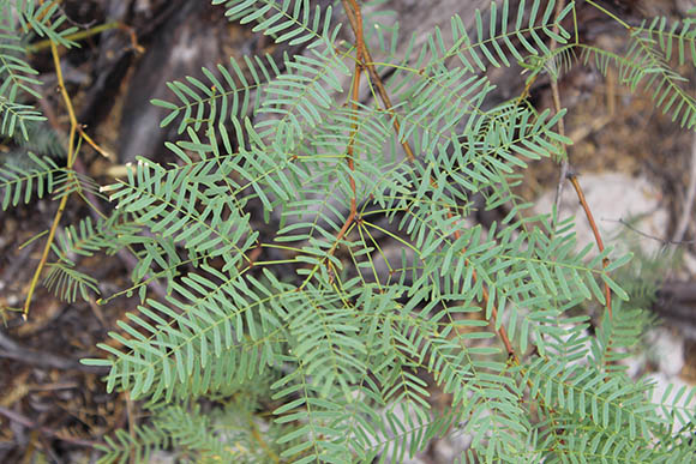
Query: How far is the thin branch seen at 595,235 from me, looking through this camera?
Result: 357 millimetres
